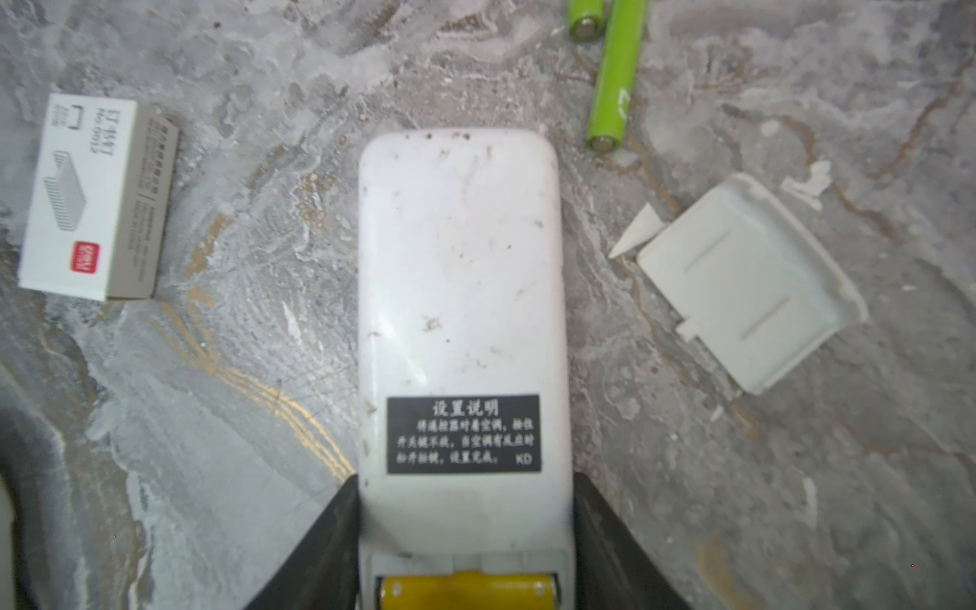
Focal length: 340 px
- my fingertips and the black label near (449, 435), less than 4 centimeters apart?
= Yep.
